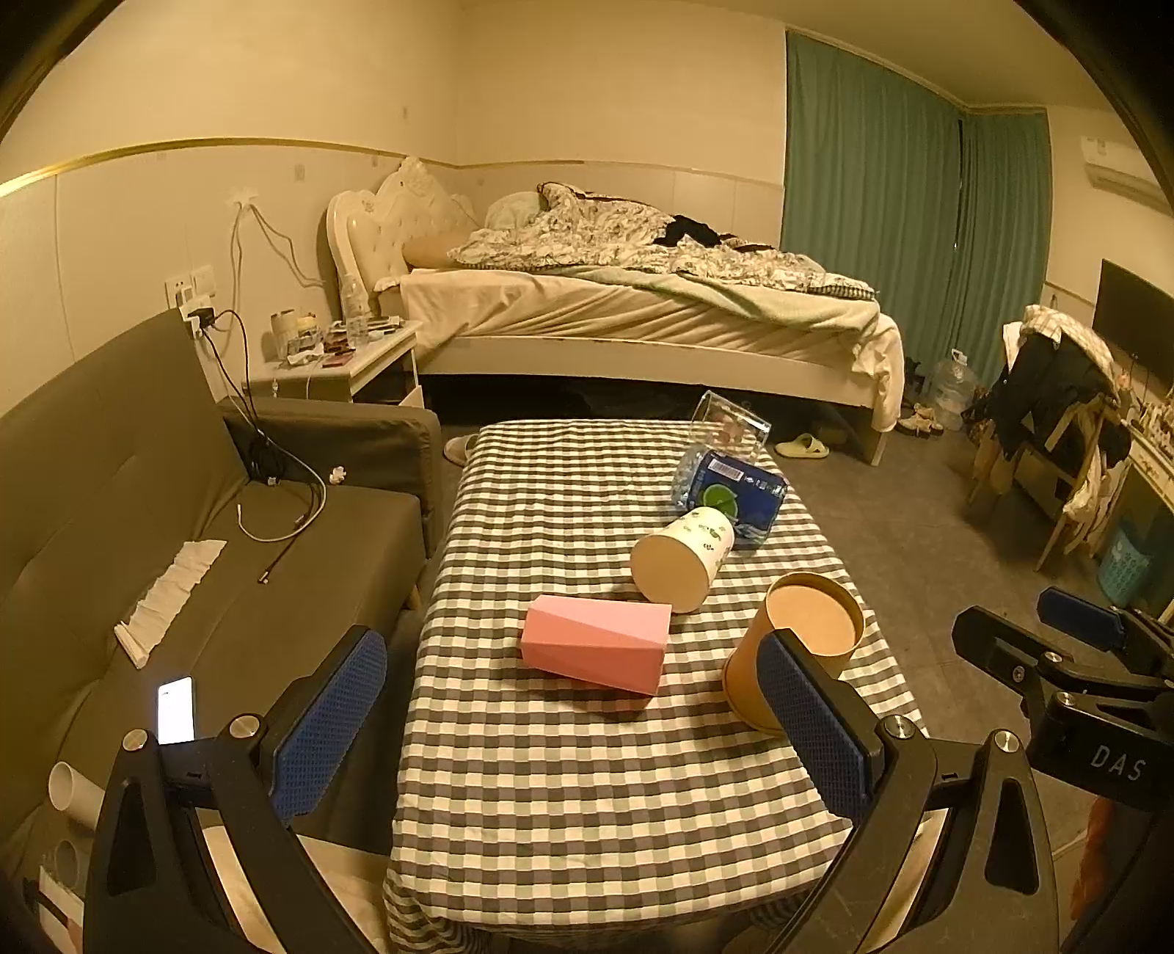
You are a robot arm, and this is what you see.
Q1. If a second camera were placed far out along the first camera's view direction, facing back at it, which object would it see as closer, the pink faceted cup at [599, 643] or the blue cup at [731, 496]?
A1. The blue cup

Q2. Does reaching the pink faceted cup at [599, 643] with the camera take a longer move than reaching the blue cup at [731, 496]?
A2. No

